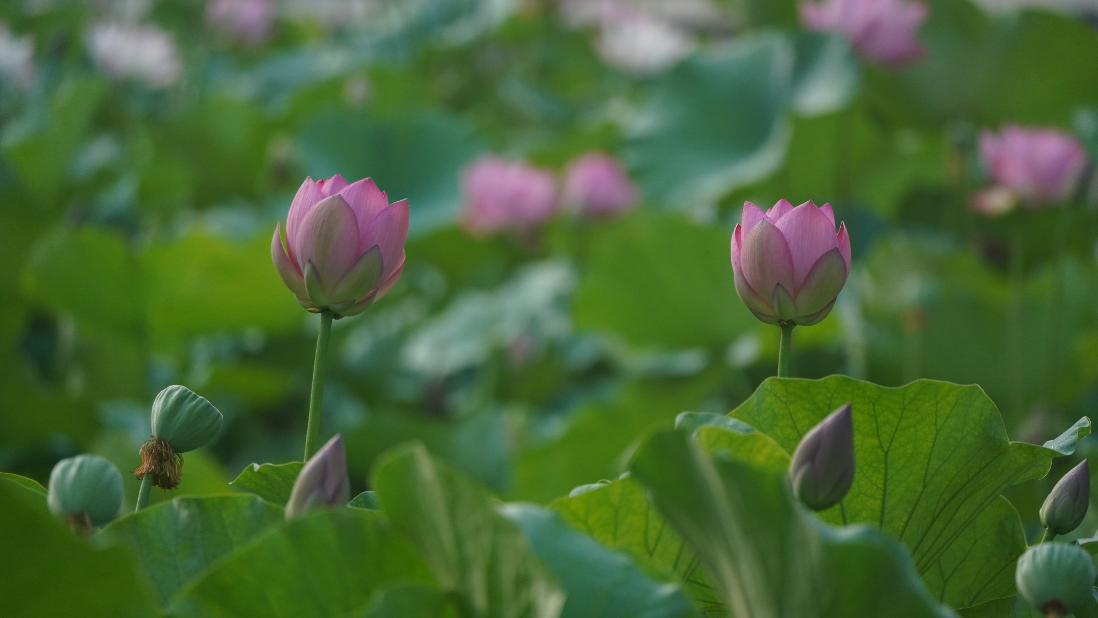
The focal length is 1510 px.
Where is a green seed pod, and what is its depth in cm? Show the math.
Pixel: (85, 490)
Edges: (49, 484), (121, 495)
Size in pixels = √((121 - 49)² + (495 - 484)²) = 73 px
Actual size ≈ 5.6 cm
Depth = focal length × actual size / size in pixels = 1510 × 5.6 / 73 = 115.8 cm
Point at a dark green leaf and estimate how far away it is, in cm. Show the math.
Pixel: (189, 535)
Edges: (101, 543), (281, 511)
Size in pixels = √((281 - 101)² + (543 - 511)²) = 183 px
Actual size ≈ 13.8 cm
Depth = focal length × actual size / size in pixels = 1510 × 13.8 / 183 = 113.9 cm
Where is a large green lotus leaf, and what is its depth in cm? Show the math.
Pixel: (919, 468)
Edges: (771, 379), (1018, 527)
Size in pixels = √((1018 - 771)² + (527 - 379)²) = 288 px
Actual size ≈ 23.9 cm
Depth = focal length × actual size / size in pixels = 1510 × 23.9 / 288 = 125.3 cm
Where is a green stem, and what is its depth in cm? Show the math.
Pixel: (317, 383)
Edges: (308, 460), (326, 310)
Size in pixels = √((326 - 308)² + (460 - 310)²) = 151 px
Actual size ≈ 12.6 cm
Depth = focal length × actual size / size in pixels = 1510 × 12.6 / 151 = 126.0 cm
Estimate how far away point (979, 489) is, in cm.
124.5
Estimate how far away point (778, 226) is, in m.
1.30
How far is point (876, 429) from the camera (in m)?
1.26
